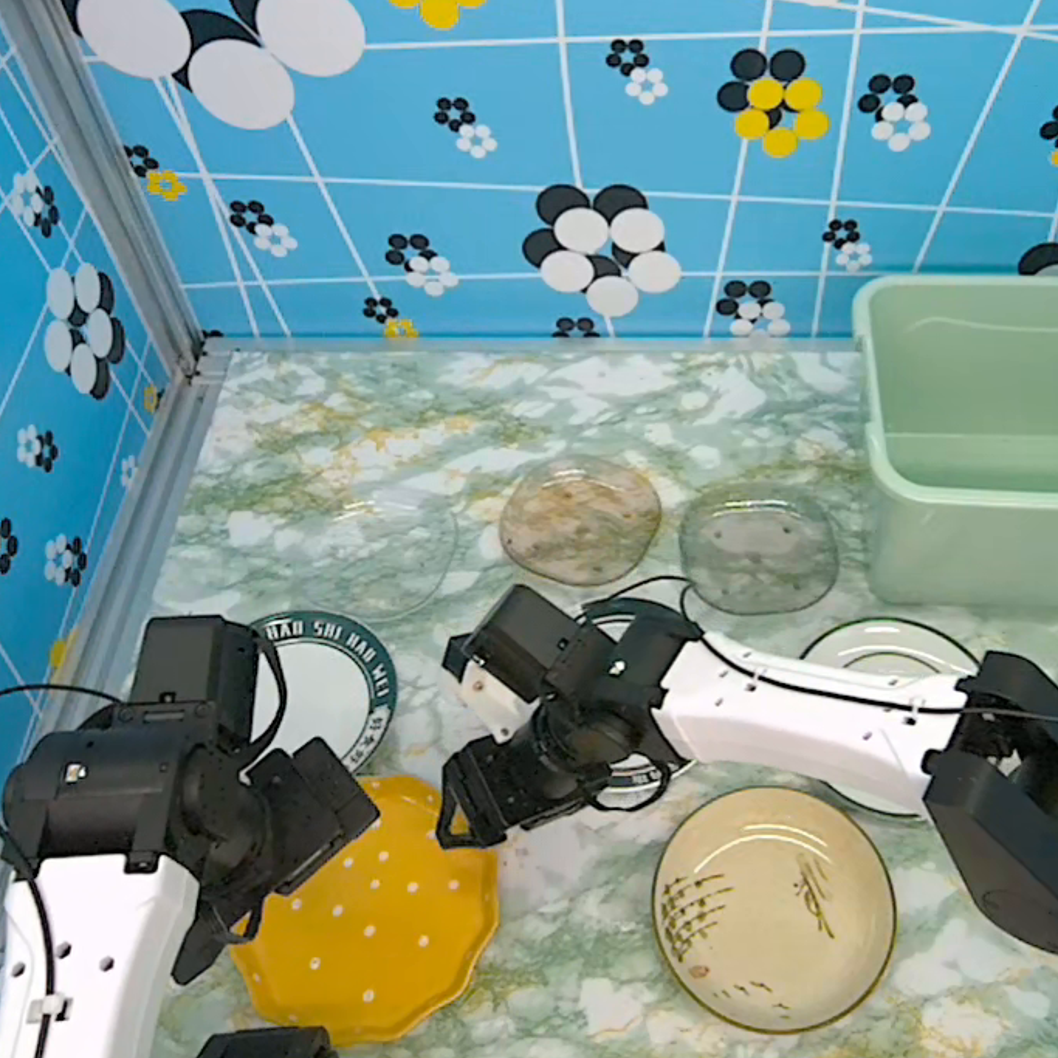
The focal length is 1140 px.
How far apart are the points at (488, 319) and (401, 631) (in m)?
0.39
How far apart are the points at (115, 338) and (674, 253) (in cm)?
57.0
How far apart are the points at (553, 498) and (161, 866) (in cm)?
65.2
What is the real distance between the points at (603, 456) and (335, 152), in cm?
39.0
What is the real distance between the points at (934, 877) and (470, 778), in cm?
36.7
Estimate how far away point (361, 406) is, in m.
1.18
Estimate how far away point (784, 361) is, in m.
1.22
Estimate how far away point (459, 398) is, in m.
1.18
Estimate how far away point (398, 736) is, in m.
0.94
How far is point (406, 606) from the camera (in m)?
1.02
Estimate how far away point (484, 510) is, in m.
1.09
